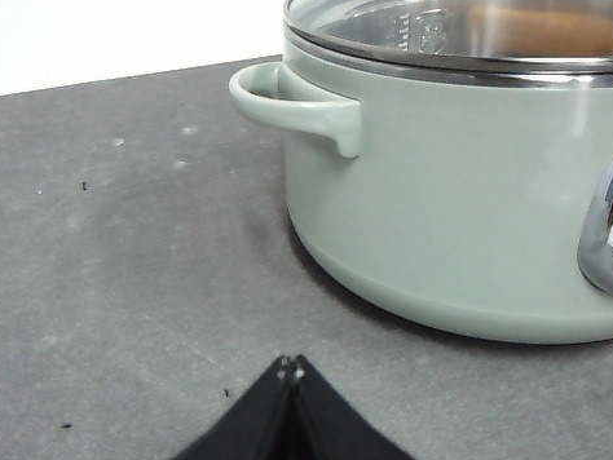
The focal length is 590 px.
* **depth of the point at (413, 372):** 10.9 inches
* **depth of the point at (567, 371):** 10.7 inches
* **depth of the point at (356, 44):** 9.4 inches
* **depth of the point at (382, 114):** 9.3 inches
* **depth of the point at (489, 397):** 10.3 inches
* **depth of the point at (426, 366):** 11.0 inches
